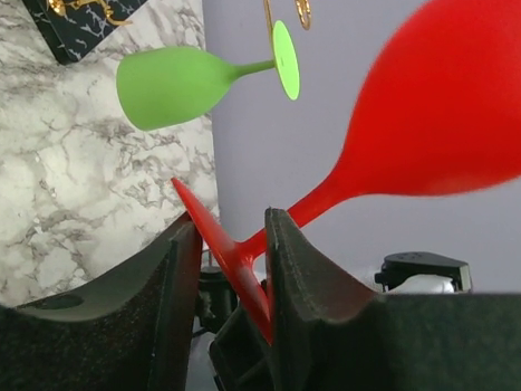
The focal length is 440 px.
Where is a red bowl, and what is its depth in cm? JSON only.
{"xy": [483, 87], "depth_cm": 13.8}
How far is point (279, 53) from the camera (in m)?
0.40
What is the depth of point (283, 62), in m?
0.41
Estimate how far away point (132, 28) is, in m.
0.70
